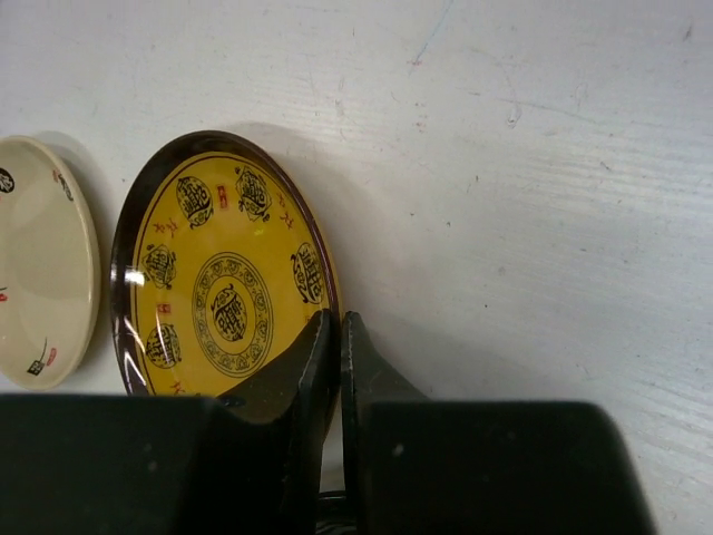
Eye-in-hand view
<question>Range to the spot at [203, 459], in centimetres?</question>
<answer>3.2 centimetres.</answer>
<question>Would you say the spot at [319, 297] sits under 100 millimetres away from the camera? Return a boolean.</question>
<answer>False</answer>
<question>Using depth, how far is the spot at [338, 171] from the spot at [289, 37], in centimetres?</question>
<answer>6.0 centimetres.</answer>
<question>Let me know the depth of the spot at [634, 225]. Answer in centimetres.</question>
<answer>12.4 centimetres.</answer>
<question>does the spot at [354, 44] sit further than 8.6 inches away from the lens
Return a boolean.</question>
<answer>False</answer>
